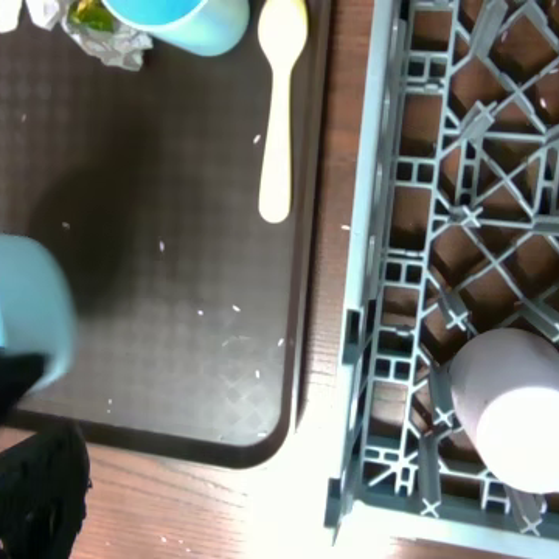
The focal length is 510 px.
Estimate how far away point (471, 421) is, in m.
0.264
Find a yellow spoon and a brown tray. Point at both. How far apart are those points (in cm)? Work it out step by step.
Yellow spoon: pixel (274, 202), depth ≈ 35.9 cm
Brown tray: pixel (104, 156), depth ≈ 38.1 cm
Offset in the image plane ≈ 13.6 cm
Depth offset = 38.1 − 35.9 = 2.2 cm
Distance = √(offset in the image plane² + depth offset²) = √(13.6² + 2.2²) = 13.8 cm
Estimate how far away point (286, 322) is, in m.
0.371
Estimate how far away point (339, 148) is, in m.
0.350
